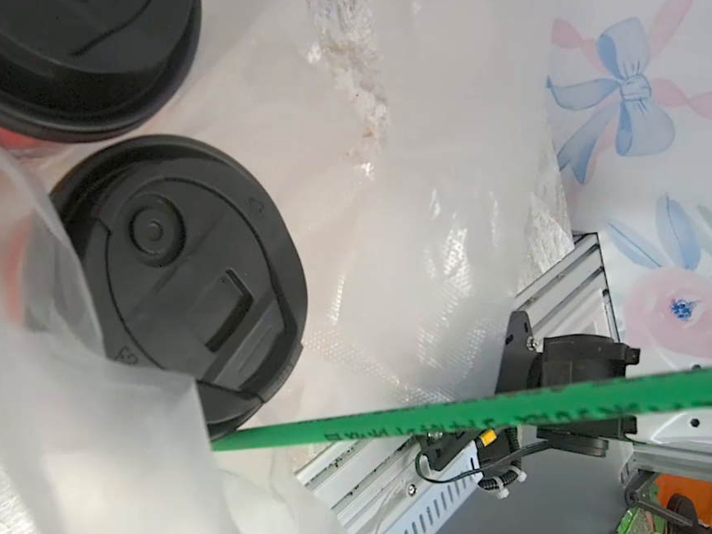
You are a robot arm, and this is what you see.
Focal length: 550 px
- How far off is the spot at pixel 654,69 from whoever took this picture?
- around 26.4 inches
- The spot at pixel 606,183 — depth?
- around 29.1 inches
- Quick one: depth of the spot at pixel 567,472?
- around 26.1 inches
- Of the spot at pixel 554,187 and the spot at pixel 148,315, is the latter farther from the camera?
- no
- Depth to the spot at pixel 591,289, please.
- around 29.4 inches
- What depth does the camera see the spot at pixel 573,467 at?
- around 26.6 inches
